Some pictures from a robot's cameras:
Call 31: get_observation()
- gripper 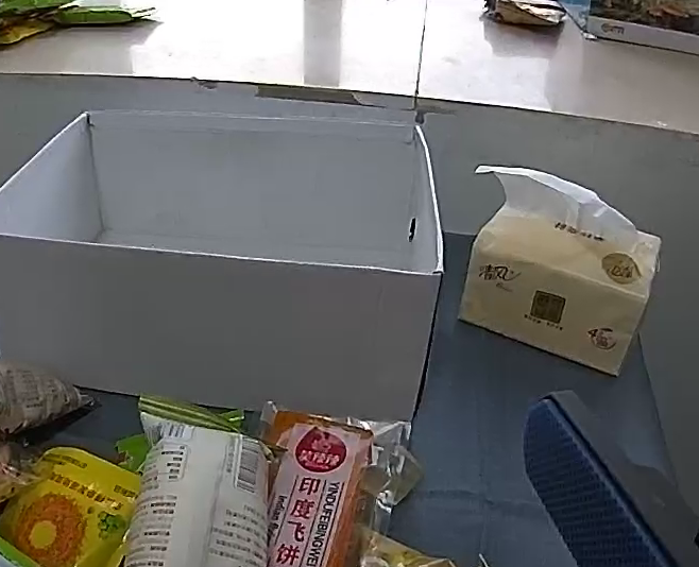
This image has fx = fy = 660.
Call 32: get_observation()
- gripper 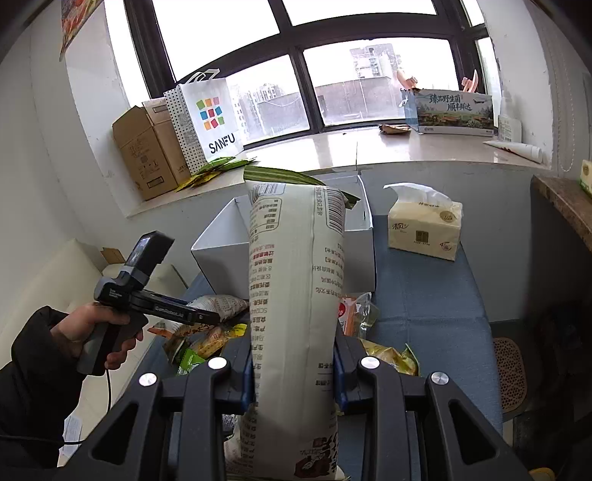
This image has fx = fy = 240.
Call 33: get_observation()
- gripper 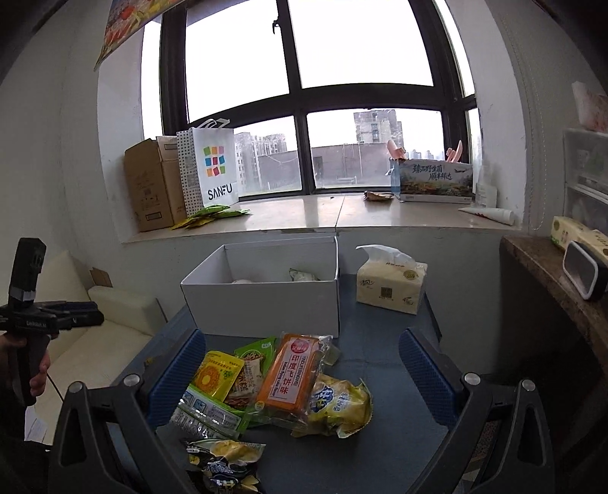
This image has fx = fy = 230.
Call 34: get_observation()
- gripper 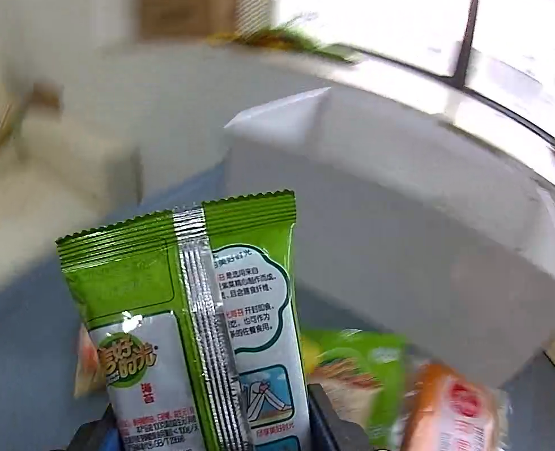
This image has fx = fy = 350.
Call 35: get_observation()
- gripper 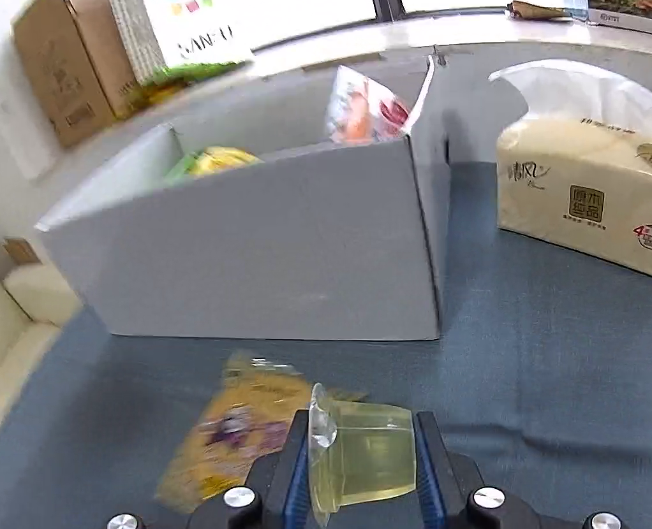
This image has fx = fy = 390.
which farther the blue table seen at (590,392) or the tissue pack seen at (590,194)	tissue pack
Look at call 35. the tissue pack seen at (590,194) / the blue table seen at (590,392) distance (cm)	12.2
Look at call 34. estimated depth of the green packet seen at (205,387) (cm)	8.4
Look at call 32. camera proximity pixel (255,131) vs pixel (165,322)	pixel (165,322)
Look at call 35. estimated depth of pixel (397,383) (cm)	19.6
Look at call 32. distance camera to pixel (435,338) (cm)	25.3
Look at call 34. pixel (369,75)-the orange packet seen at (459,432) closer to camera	orange packet seen at (459,432)
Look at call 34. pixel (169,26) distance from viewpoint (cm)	74.5
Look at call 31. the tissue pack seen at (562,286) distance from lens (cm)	44.1
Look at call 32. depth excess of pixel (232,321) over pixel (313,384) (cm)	29.8
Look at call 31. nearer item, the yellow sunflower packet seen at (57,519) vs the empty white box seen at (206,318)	yellow sunflower packet
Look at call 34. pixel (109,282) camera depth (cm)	8.6
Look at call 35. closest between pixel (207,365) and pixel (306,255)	pixel (306,255)
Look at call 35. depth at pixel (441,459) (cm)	8.7
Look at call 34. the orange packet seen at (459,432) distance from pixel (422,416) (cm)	2.9
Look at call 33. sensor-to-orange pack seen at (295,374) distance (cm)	28.1
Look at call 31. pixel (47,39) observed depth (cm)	68.1
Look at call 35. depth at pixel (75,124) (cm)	74.2
